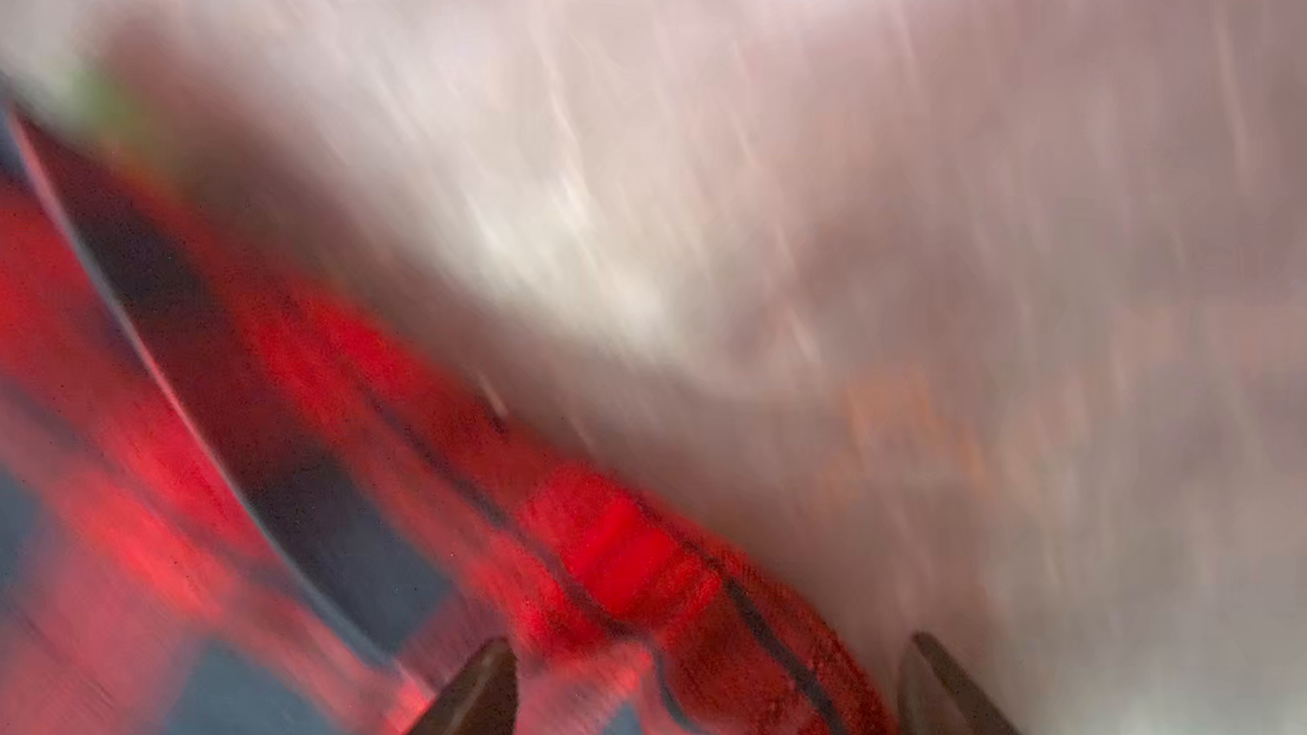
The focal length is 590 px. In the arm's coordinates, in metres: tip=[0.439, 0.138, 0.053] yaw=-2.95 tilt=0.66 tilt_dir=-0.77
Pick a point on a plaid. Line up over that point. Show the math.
Plaid: pixel (139, 641)
Where the gripper would land: (752, 602)
Gap right in the picture ≈ -0.161 m
Gap up in the picture ≈ -0.021 m
Picture right, in the arm's axes = (cos(yaw), sin(yaw)) = (cos(-2.95), sin(-2.95)) = (-0.982, -0.190)
Picture up, in the arm's axes = (-sin(yaw), cos(yaw)) = (0.190, -0.982)
Move = gap right · picture right + gap up · picture up = -0.161 · (-0.982, -0.190) + (-0.021) · (0.190, -0.982) = (0.154, 0.051) m
Target = tip + move = (0.439, 0.138) + (0.154, 0.051) = (0.593, 0.189) m
Distance to move = √(0.154² + 0.051²) = 0.162 m
Lined up before moving (within 0.02 m)? 0.162 ≥ 0.02, so no
